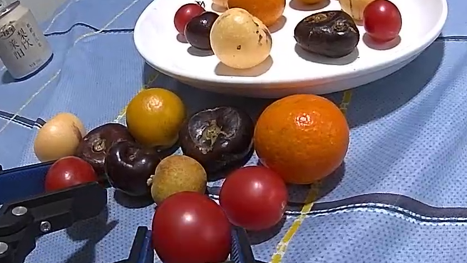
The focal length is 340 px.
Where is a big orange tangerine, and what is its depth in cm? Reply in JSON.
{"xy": [302, 131], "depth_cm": 14.2}
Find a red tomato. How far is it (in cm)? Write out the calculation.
Pixel: (191, 229)
Edges: (152, 234), (230, 234)
Size in the image = 230 − 152 = 78 px
Actual size ≈ 2.8 cm
Distance = focal length × actual size ÷ size in the image = 340 × 2.8 ÷ 78 = 12.2 cm
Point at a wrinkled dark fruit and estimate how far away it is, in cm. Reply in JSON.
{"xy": [330, 33], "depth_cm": 19.9}
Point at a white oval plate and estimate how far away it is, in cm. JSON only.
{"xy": [426, 8], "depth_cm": 19.7}
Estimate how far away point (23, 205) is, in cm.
13.6
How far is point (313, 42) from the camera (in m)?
0.208
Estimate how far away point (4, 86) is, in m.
0.406
